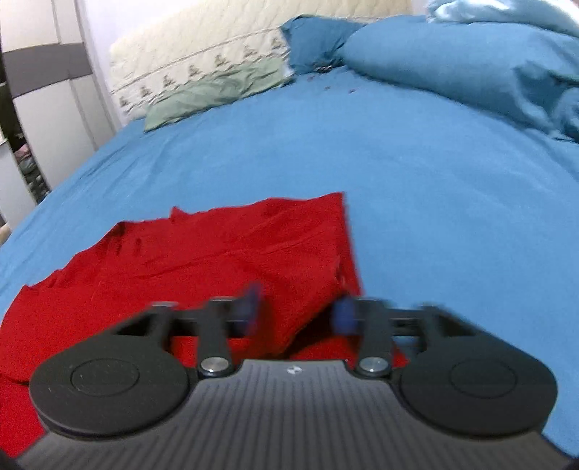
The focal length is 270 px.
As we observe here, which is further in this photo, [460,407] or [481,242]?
[481,242]

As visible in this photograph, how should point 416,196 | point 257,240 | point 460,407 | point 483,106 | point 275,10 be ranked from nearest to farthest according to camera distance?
point 460,407 → point 257,240 → point 416,196 → point 483,106 → point 275,10

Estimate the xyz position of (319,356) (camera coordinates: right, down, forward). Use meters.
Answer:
(0.012, 0.059, 0.116)

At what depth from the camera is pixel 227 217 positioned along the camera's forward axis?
227 mm

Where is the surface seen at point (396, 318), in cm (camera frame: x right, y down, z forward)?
(3.4, 3.0, 8.2)

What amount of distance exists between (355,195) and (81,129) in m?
1.59

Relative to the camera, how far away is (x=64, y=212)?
1.557 feet

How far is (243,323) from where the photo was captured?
8.8 centimetres

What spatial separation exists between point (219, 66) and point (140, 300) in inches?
52.21

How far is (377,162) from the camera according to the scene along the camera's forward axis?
1.021 ft

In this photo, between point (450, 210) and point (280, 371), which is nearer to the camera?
point (280, 371)

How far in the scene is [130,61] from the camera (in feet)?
3.44

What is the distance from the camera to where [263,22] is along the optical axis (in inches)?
41.93

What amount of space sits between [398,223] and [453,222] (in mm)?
49

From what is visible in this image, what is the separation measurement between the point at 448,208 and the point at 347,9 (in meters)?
1.46

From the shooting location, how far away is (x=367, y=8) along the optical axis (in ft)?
3.50

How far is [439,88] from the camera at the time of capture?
1.362ft

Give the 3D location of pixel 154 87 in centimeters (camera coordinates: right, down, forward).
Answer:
(-72.7, -74.4, 112.3)

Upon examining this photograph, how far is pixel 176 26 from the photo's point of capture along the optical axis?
1015mm

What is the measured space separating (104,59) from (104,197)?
131.0 cm

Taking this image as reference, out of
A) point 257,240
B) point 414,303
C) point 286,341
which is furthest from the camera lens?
point 257,240

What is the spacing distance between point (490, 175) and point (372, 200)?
145mm
